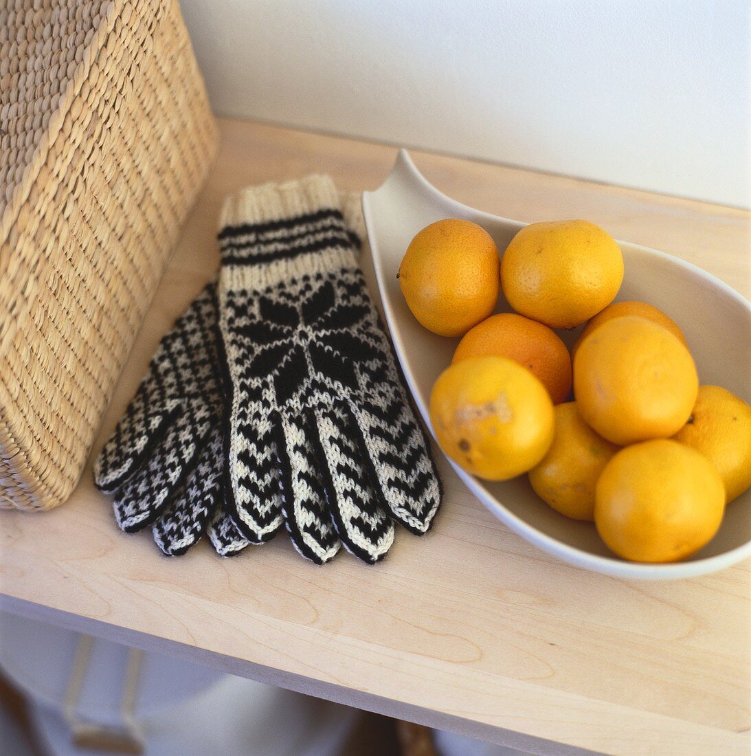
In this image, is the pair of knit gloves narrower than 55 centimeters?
yes
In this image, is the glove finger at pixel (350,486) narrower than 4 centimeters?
yes
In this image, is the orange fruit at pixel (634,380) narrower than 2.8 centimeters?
no
